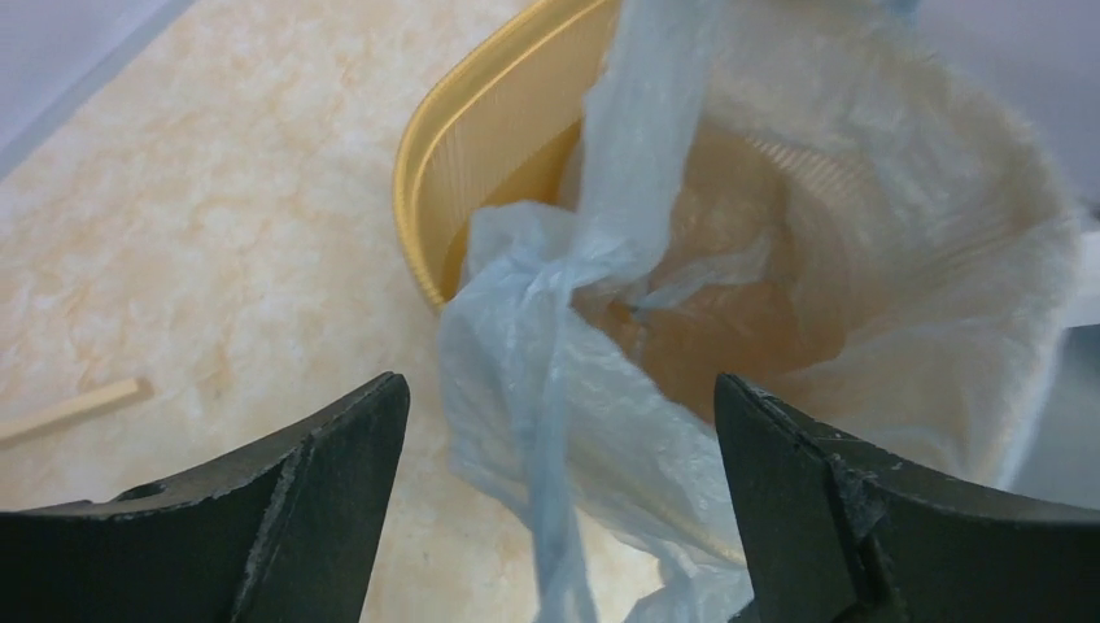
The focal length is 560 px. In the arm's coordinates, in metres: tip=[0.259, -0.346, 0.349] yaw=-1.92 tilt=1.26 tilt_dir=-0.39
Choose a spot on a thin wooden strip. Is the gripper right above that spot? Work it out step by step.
Thin wooden strip: at (71, 406)
Where the gripper would land: (507, 489)
Gap right in the image ≈ -0.322 m
Gap up in the image ≈ 0.050 m
Image right, in the arm's axes = (cos(yaw), sin(yaw)) = (cos(-1.92), sin(-1.92)) = (-0.342, -0.940)
Image up, in the arm's axes = (-sin(yaw), cos(yaw)) = (0.940, -0.342)
Move = gap right × image right + gap up × image up = -0.322 × (-0.342, -0.940) + 0.050 × (0.940, -0.342) = (0.157, 0.286) m
Target = tip + move = (0.259, -0.346) + (0.157, 0.286) = (0.416, -0.060) m
Length of the move = √(0.157² + 0.286²) = 0.326 m
Lined up (within 0.02 m)? 0.326 ≥ 0.02, so no
